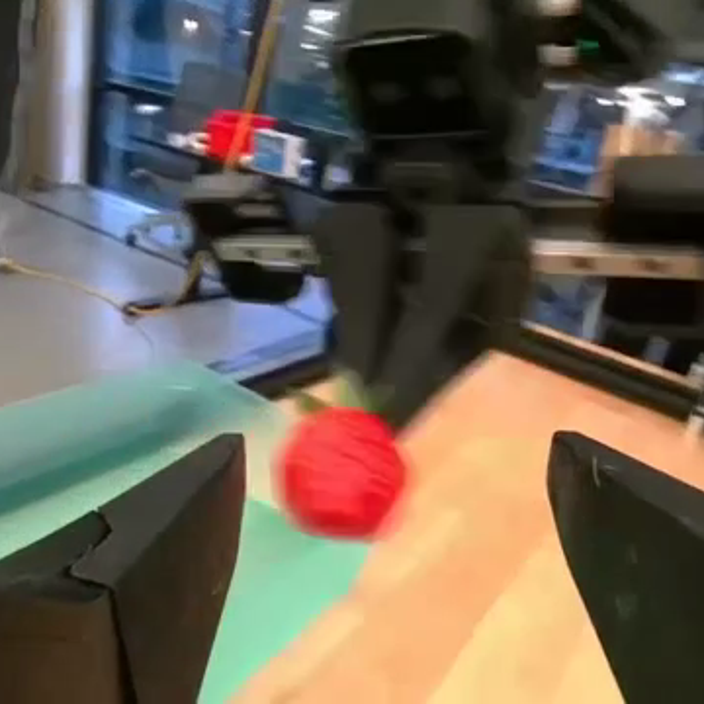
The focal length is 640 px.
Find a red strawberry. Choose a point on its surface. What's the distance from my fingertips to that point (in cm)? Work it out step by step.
Where the fingertips would meet: pixel (397, 470), depth ≈ 11.0 cm
Red strawberry: pixel (343, 468), depth ≈ 14.2 cm
Forward = object depth - fingertip depth = 14.2 - 11.0 = 3.2 cm
Right of the fingertips ≈ -0.9 cm
Down from the fingertips ≈ 0.5 cm
Straight-line distance = sqrt(forward^2 + right^2 + down^2) = sqrt(3.2^2 + (-0.9)^2 + 0.5^2) = 3.4 cm
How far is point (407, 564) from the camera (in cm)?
38.5
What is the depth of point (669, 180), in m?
0.176
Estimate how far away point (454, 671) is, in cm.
31.6
